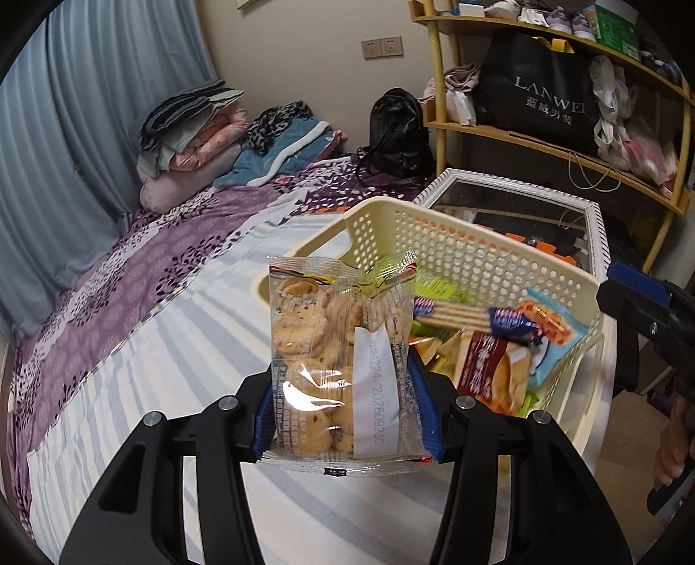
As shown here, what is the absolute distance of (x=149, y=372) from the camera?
32.3 cm

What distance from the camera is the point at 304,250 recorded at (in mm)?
264

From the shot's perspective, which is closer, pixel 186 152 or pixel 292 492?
pixel 292 492

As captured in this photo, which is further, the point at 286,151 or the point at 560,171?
the point at 286,151

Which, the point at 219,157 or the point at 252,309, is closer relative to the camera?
the point at 252,309

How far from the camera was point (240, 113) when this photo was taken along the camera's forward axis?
1055 millimetres

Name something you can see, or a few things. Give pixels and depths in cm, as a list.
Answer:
- cream perforated basket (478, 257): 24.9 cm
- striped sheet (196, 330): 37.0 cm
- purple cover (130, 270): 74.5 cm

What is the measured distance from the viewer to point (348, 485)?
0.599 feet

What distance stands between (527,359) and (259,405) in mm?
172

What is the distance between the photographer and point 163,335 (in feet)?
1.27

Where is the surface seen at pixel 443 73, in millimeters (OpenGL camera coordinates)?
(249, 534, -483)

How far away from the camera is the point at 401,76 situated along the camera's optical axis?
2.503 feet

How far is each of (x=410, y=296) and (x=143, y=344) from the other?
49.6 centimetres

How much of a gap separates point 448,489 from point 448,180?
617mm

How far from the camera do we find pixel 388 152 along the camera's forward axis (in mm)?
792

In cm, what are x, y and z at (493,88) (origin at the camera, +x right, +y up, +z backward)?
(37.1, 48.8, -45.4)

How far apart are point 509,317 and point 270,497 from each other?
251 mm

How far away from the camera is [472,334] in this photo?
0.543 ft
